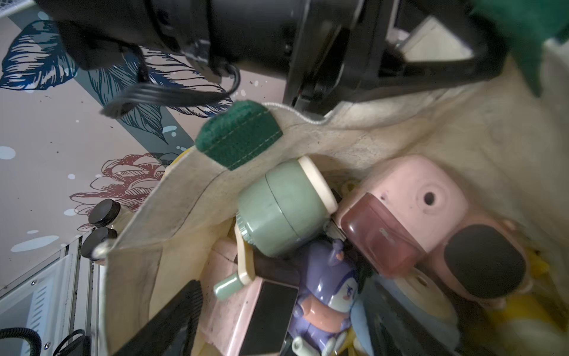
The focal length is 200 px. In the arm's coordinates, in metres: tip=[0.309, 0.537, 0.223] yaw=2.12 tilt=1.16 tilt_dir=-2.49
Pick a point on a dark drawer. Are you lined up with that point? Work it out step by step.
Dark drawer: at (270, 319)
Going straight down, the gripper lands at: (308, 316)
Error right in the picture ≈ -0.025 m
Error up in the picture ≈ -0.004 m
Picture right, in the arm's axes = (cos(yaw), sin(yaw)) = (cos(2.12), sin(2.12)) = (-0.522, 0.853)
Picture up, in the arm's axes = (-sin(yaw), cos(yaw)) = (-0.853, -0.522)
Move = error right × picture right + error up × picture up = -0.025 × (-0.522, 0.853) + (-0.004) × (-0.853, -0.522) = (0.016, -0.019) m
Goal = tip + move = (0.309, 0.537) + (0.016, -0.019) = (0.325, 0.518) m
Length of the move = √(0.016² + (-0.019)²) = 0.025 m
Lined up (within 0.02 m)? 0.025 ≥ 0.02, so no
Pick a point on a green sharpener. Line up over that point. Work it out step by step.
Green sharpener: at (283, 212)
Going straight down, the gripper lands at: (308, 316)
Error right in the picture ≈ -0.004 m
Error up in the picture ≈ 0.049 m
Picture right, in the arm's axes = (cos(yaw), sin(yaw)) = (cos(2.12), sin(2.12)) = (-0.522, 0.853)
Picture up, in the arm's axes = (-sin(yaw), cos(yaw)) = (-0.853, -0.522)
Move = error right × picture right + error up × picture up = -0.004 × (-0.522, 0.853) + 0.049 × (-0.853, -0.522) = (-0.040, -0.029) m
Goal = tip + move = (0.309, 0.537) + (-0.040, -0.029) = (0.269, 0.508) m
Length of the move = √((-0.040)² + (-0.029)²) = 0.049 m
Lined up before moving (within 0.02 m)? 0.049 ≥ 0.02, so no
